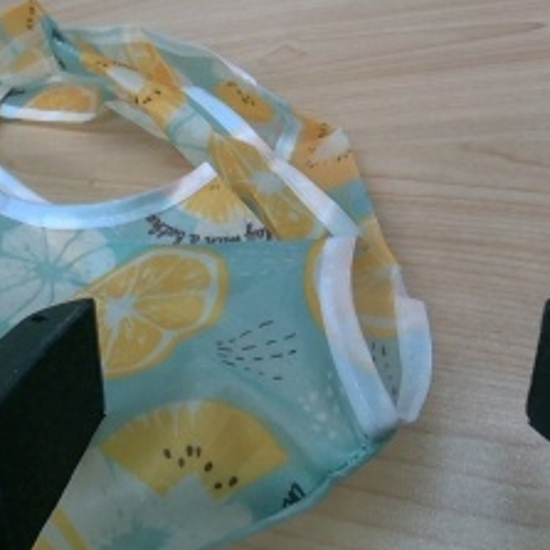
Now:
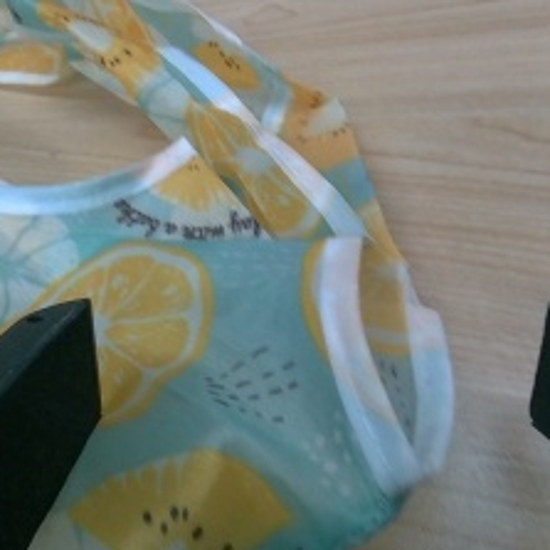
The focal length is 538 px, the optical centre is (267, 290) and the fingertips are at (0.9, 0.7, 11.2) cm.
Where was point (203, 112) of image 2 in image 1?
[223, 141]
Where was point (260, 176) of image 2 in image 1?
[272, 195]
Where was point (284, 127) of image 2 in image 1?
[294, 154]
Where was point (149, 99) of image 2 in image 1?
[176, 132]
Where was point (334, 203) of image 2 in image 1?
[337, 217]
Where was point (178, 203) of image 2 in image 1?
[201, 217]
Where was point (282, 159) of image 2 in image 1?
[292, 181]
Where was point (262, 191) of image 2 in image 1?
[274, 208]
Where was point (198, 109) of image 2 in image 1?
[219, 139]
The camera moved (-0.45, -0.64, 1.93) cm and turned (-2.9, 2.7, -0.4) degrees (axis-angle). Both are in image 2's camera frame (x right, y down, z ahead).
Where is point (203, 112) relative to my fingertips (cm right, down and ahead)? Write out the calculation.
In image 1: (223, 141)
Lens distortion: small
Without the rotation = (223, 141) rotated by (2.9, -2.7, 0.4) degrees = (198, 110)
Parallax in x = 198 - 203 = -5 px, too small to triangulate
Estimated depth ≈ 16.0 cm
Right of the camera = (x - centre x) × depth / focal length = (203 - 267) × 16.0 / 538 = -1.9 cm
Down from the camera = (y - centre y) × depth / focal length = (112 - 290) × 16.0 / 538 = -5.3 cm
Offset = (right, down, depth) - fingertips = (-1.9, -5.3, 16.0) - (0.9, 0.7, 11.2) = (-2.8, -6.0, 4.8) cm
Is that point where the fingertips would close? no
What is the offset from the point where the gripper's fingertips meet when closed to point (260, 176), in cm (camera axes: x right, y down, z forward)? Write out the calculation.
In image 1: (272, 195)
Lens distortion: small
Without the rotation = (272, 195) rotated by (2.9, -2.7, 0.4) degrees = (247, 167)
Parallax in x = 247 - 260 = -13 px
Pixels from centre = 247 - 267 = -20 px
Depth = (focal length × move right - pixels from centre × move ahead) / parallax = (538 × (-0.45) - (-20) × 1.93) / (-13) = (-242.1 - (-38.6)) / (-13) = -203.5 / (-13) = 15.7 cm
Right of the camera = (x - centre x) × depth / focal length = (260 - 267) × 15.7 / 538 = -0.2 cm
Down from the camera = (y - centre y) × depth / focal length = (176 - 290) × 15.7 / 538 = -3.3 cm
Offset = (right, down, depth) - fingertips = (-0.2, -3.3, 15.7) - (0.9, 0.7, 11.2) = (-1.1, -4.0, 4.5) cm
Is that point where the fingertips would close? no
